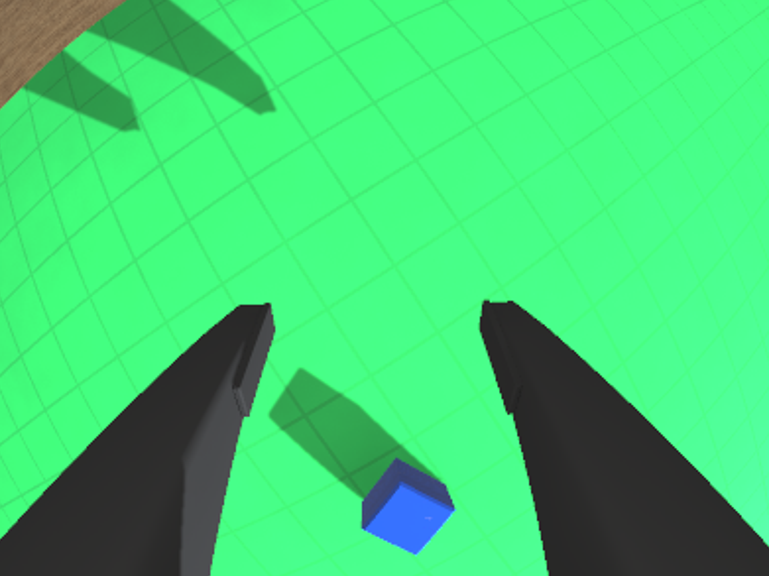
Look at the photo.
Distance-wise, which is closer to the fingertips: point (665, 415) or the block?
Answer: block
How far am I from point (140, 128), measured at the fingertips? [cm] Number only.
Answer: 17.1
